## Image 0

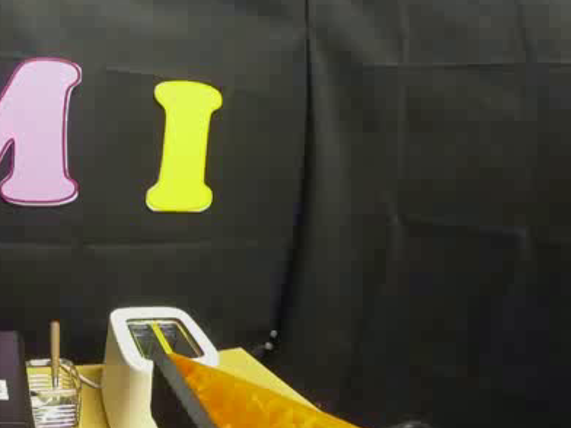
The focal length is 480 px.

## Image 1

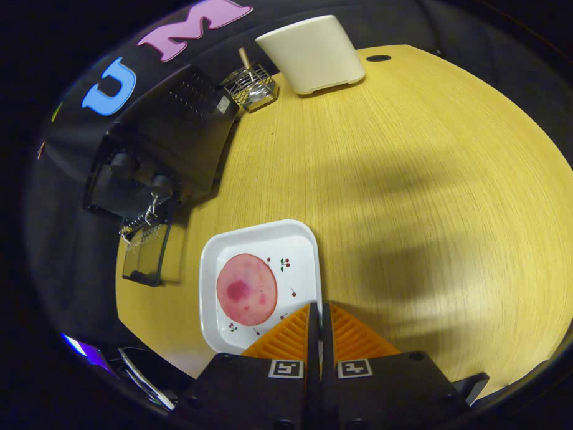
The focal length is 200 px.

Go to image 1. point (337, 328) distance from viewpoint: 101 mm
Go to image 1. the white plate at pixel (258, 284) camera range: 187 mm
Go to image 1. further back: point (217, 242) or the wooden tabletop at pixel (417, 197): point (217, 242)
